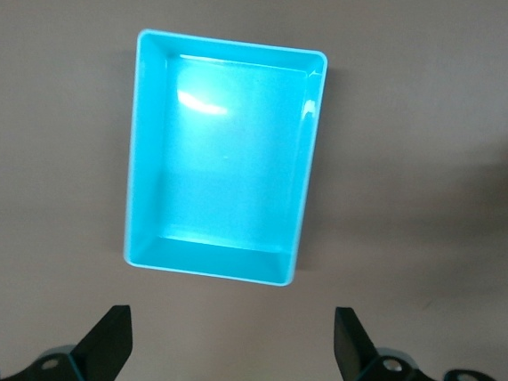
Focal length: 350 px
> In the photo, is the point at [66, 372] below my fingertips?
yes
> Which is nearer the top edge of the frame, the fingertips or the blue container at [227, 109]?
the blue container at [227, 109]
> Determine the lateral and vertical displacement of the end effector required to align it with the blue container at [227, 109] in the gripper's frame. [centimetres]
3.4 centimetres to the left, 16.4 centimetres up
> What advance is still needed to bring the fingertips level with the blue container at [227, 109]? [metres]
0.398 metres
